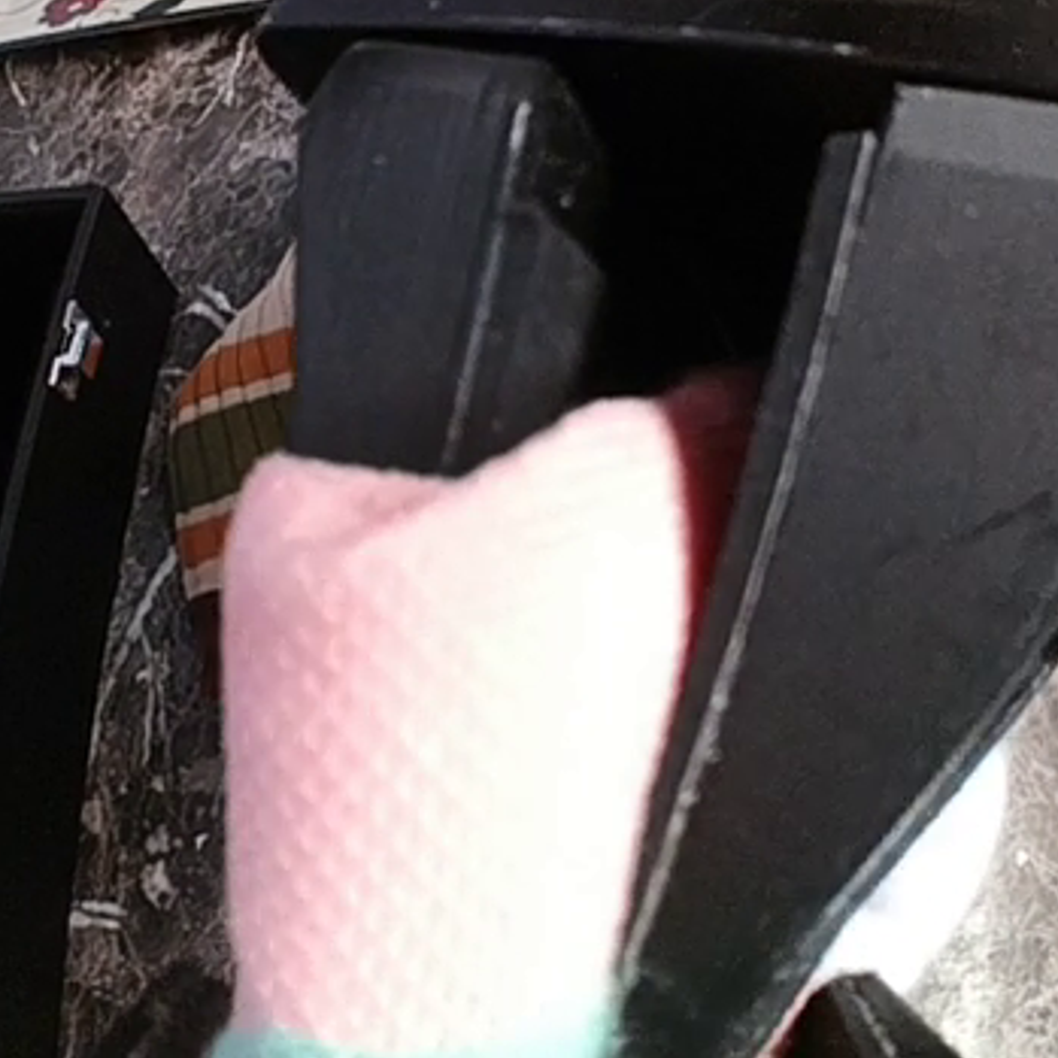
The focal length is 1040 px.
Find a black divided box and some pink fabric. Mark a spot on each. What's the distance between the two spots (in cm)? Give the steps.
Black divided box: at (31, 641), depth ~ 30.7 cm
Pink fabric: at (438, 762), depth ~ 5.1 cm
Difference across the image ~ 15.0 cm
Depth difference = 30.7 - 5.1 = 25.6 cm
Total distance = sqrt(difference across the image**2 + depth difference**2) = sqrt(15.0**2 + 25.6**2) = 29.7 cm
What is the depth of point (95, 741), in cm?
34.4
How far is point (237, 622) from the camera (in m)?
0.057
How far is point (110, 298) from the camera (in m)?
0.351
